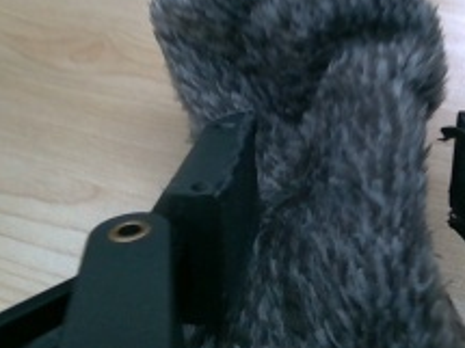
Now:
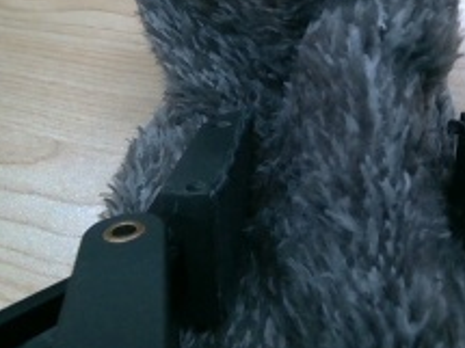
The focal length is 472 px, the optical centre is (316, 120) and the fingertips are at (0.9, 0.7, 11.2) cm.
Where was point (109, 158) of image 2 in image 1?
[140, 203]
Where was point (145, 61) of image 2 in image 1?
[174, 121]
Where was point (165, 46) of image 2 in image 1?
[193, 93]
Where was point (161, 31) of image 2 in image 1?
[190, 80]
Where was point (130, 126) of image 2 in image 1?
[160, 177]
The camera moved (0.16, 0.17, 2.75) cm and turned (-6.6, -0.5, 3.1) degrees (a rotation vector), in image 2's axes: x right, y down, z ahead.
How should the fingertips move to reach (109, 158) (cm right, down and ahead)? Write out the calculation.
In image 1: (140, 203)
Lens distortion: small
With the camera's turn undone = (140, 203) rotated by (6.6, 0.5, -3.1) degrees = (150, 157)
Parallax in x = 150 − 109 = 41 px
Pixels from centre = 150 − 316 = -166 px
Depth = (focal length × move right − pixels from centre × move ahead) ÷ parallax = (472 × 0.16 − (-166) × 2.75) ÷ 41 = (75.52 − (-456.5)) ÷ 41 = 532.02 ÷ 41 = 13.0 cm
Right of the camera = (x − centre x) × depth ÷ focal length = (109 − 316) × 13.0 ÷ 472 = -5.7 cm
Down from the camera = (y − centre y) × depth ÷ focal length = (158 − 120) × 13.0 ÷ 472 = 1.0 cm
Offset = (right, down, depth) − fingertips = (-5.7, 1.0, 13.0) − (0.9, 0.7, 11.2) = (-6.6, 0.3, 1.8) cm
If I closed now, would that point be between the fingertips? no
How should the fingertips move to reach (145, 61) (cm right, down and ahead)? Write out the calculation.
In image 1: (174, 121)
Lens distortion: small
With the camera's turn undone = (174, 121) rotated by (6.6, 0.5, -3.1) degrees = (177, 74)
Parallax in x = 177 − 145 = 32 px
Pixels from centre = 177 − 316 = -139 px
Depth = (focal length × move right − pixels from centre × move ahead) ÷ parallax = (472 × 0.16 − (-139) × 2.75) ÷ 32 = (75.52 − (-382.25)) ÷ 32 = 457.77 ÷ 32 = 14.3 cm
Right of the camera = (x − centre x) × depth ÷ focal length = (145 − 316) × 14.3 ÷ 472 = -5.2 cm
Down from the camera = (y − centre y) × depth ÷ focal length = (61 − 120) × 14.3 ÷ 472 = -1.8 cm
Offset = (right, down, depth) − fingertips = (-5.2, -1.8, 14.3) − (0.9, 0.7, 11.2) = (-6.1, -2.5, 3.1) cm
If I closed now, would that point be between the fingertips? no
